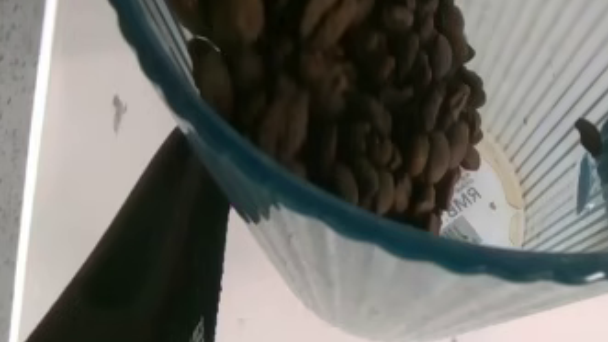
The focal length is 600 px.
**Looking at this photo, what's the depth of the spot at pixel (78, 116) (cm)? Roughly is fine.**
30 cm

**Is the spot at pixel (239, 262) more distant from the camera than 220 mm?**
yes

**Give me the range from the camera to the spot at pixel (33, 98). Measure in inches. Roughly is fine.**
12 in

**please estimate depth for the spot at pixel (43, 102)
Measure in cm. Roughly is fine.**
30 cm

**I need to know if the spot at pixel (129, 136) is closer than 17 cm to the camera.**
no

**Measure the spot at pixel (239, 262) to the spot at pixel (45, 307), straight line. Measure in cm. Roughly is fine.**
14 cm

